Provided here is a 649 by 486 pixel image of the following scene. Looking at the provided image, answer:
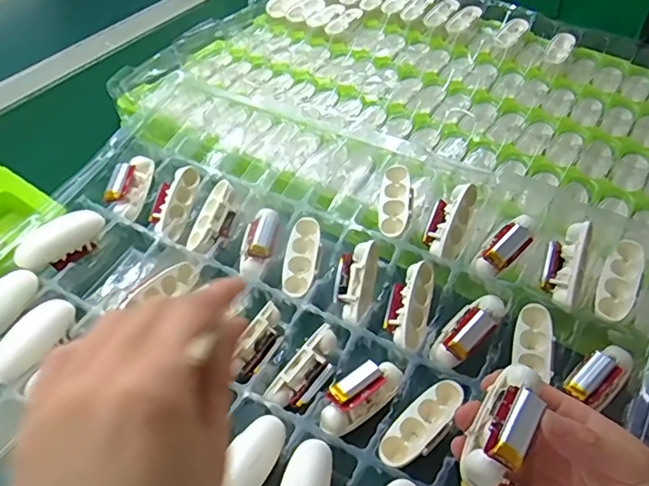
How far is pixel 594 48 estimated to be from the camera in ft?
2.072

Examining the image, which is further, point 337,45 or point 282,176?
point 337,45

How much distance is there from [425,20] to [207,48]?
0.278 m

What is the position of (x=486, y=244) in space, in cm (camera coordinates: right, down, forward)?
(11.9, 0.2, 38.4)

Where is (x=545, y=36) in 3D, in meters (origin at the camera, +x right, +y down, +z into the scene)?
(0.278, -0.259, 0.653)

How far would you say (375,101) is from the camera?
57.2 cm

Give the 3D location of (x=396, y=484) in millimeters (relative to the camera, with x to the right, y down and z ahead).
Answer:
(41, 138, 302)

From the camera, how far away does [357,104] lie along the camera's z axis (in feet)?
1.882

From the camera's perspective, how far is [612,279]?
341 mm

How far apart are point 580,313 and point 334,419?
0.172 meters

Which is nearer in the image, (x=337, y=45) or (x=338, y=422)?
(x=338, y=422)

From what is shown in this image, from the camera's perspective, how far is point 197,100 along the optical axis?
23.01 inches

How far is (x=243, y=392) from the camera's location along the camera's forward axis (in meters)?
0.345

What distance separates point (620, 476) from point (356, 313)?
0.191 m

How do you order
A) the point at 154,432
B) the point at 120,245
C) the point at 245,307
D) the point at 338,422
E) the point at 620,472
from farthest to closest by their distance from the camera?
the point at 120,245, the point at 245,307, the point at 338,422, the point at 620,472, the point at 154,432

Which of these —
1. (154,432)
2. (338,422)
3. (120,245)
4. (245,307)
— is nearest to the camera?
(154,432)

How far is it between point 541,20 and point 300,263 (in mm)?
466

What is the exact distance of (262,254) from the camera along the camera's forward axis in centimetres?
40.7

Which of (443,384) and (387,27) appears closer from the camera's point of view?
(443,384)

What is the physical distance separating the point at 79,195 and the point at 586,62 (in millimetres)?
559

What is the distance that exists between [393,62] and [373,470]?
18.24 inches

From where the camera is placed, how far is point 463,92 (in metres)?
0.583

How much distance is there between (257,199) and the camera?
44.3cm
